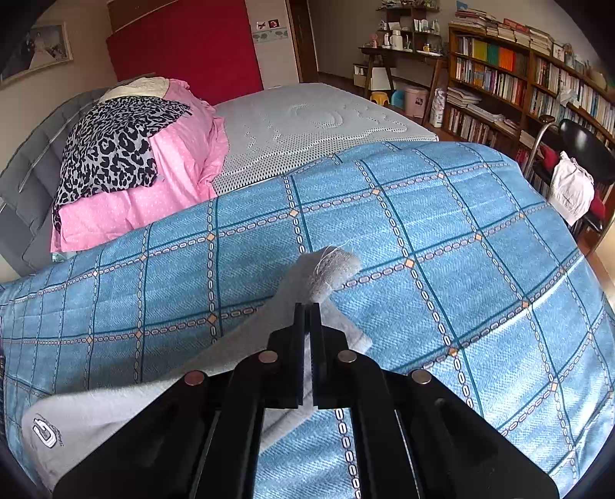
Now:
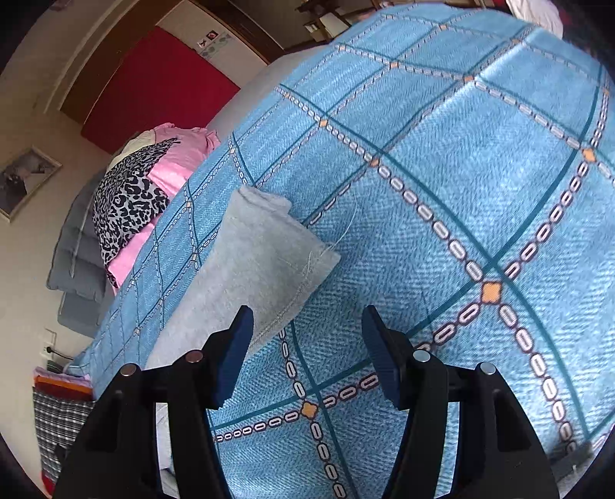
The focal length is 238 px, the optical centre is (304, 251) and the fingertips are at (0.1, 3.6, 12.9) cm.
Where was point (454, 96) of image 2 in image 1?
[513, 320]
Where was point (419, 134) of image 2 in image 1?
[484, 340]
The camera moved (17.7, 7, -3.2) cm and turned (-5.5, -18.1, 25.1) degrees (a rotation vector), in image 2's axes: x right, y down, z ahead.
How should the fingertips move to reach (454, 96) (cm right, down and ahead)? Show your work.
Same point in image 1: (513, 320)
Lens distortion: too large to triangulate
Estimated depth: about 13.7 cm
Right of the camera: about 12.6 cm
Down from the camera: about -13.0 cm
From the fingertips = (right, down, depth) - fingertips = (12.6, -13.0, 13.7) - (0.1, 3.6, 12.9) = (12.5, -16.6, 0.8) cm
If I closed now, would that point be between the fingertips? no
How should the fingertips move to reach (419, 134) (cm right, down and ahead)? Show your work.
Same point in image 1: (484, 340)
Lens distortion: too large to triangulate
Estimated depth: about 15.1 cm
Right of the camera: about 8.8 cm
Down from the camera: about -9.0 cm
From the fingertips = (right, down, depth) - fingertips = (8.8, -9.0, 15.1) - (0.1, 3.6, 12.9) = (8.7, -12.6, 2.2) cm
If I closed now, would that point be between the fingertips? no
